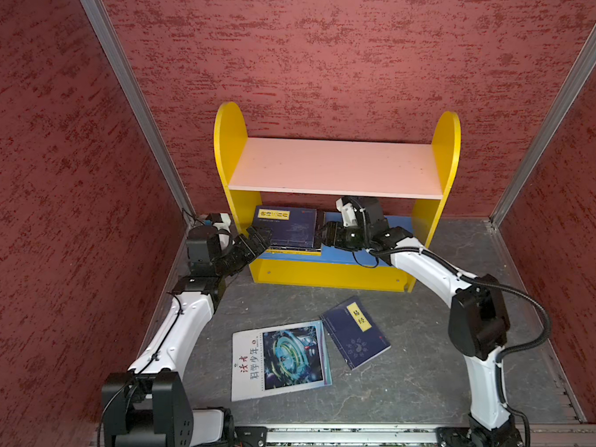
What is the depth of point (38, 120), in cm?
61.8
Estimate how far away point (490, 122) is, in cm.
98.5
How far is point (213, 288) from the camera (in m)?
0.61
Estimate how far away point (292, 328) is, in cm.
93.3
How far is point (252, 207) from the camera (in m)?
0.98
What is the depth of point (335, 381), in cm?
84.8
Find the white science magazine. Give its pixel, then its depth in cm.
(275, 360), 88.0 cm
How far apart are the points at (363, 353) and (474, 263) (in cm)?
53.2
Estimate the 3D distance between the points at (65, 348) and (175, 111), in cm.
68.9
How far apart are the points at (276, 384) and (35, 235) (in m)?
0.61
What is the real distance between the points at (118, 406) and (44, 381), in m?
0.36
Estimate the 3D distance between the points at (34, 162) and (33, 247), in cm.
16.3
